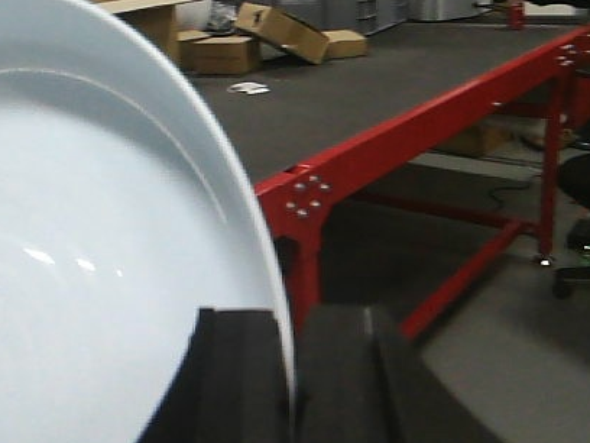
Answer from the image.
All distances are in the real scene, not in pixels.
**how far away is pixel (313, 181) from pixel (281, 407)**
1.19 meters

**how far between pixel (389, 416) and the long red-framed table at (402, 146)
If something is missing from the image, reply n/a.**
1.44 meters

